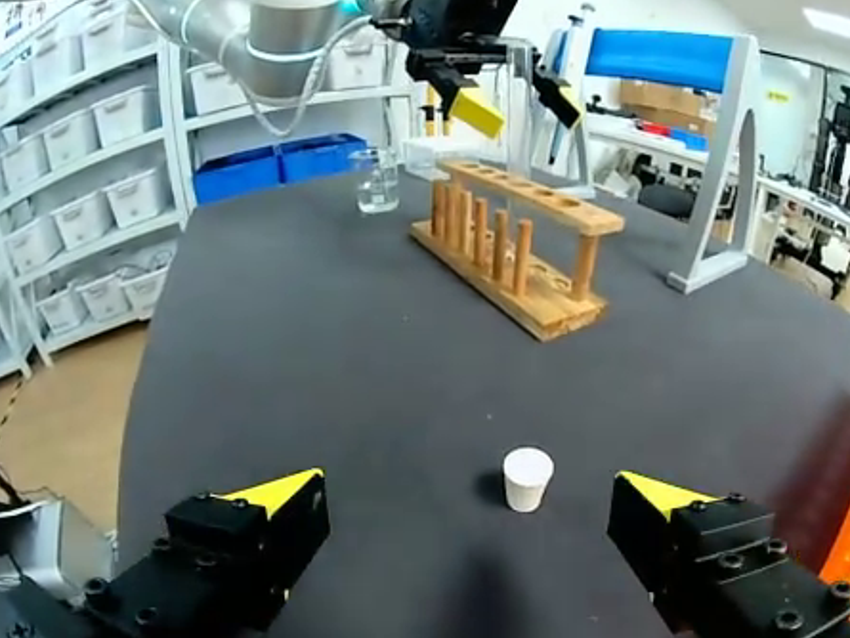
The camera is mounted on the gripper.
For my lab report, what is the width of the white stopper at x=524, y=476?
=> 0.020 m
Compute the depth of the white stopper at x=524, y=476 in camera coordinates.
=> 0.159 m
